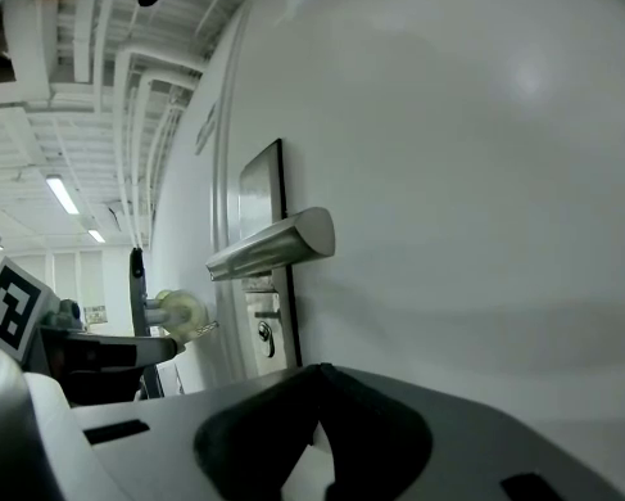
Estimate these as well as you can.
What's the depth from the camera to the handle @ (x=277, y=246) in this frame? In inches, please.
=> It's about 3.2 in away.
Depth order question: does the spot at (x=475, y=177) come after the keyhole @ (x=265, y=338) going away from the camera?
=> no
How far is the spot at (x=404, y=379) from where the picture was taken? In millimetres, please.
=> 100 mm or so.
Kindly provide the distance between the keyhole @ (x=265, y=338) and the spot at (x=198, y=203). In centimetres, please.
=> The distance is about 48.6 cm.
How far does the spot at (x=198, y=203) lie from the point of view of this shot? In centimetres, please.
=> 51.3 cm, roughly.
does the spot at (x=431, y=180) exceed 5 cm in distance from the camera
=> yes
